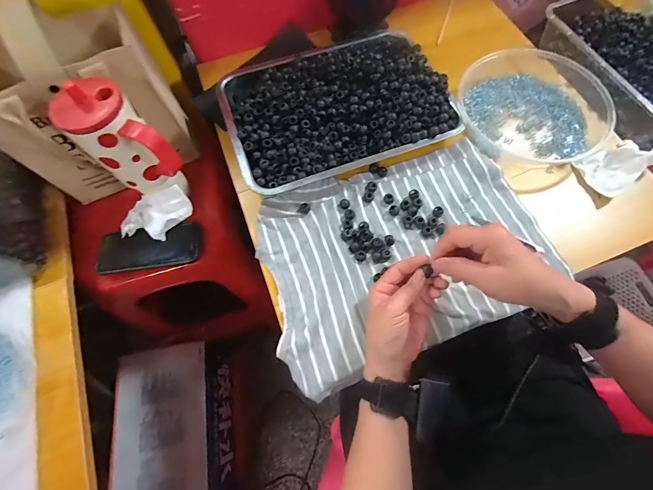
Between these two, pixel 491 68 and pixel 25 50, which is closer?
pixel 25 50

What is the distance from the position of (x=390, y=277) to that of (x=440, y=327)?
0.310 feet

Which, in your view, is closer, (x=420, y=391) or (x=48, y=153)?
(x=420, y=391)

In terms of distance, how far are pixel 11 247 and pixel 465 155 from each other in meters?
0.694

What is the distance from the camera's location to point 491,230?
1.046ft

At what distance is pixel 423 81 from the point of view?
1.677 ft

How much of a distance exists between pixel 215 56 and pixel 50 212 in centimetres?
40.2

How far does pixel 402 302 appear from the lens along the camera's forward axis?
37.2 centimetres

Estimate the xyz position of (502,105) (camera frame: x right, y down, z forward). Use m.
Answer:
(0.292, -0.230, 0.532)

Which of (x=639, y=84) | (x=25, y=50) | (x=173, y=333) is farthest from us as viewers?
(x=173, y=333)

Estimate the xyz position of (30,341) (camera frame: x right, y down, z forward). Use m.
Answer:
(-0.410, 0.134, 0.482)

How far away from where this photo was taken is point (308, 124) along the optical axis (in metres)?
0.504

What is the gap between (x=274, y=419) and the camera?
87.2 cm

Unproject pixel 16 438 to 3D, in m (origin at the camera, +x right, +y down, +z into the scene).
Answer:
(-0.391, 0.245, 0.440)

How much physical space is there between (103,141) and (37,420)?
369 millimetres

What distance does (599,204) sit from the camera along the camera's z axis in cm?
46.9

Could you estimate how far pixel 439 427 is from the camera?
1.196ft

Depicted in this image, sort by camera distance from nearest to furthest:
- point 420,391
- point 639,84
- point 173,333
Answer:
point 420,391 < point 639,84 < point 173,333

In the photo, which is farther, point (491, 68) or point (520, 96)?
point (491, 68)

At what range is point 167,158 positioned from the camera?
18.21 inches

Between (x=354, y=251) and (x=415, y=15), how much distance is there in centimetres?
53.3

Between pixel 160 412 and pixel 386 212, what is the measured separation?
647 mm

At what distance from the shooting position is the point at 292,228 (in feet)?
1.578
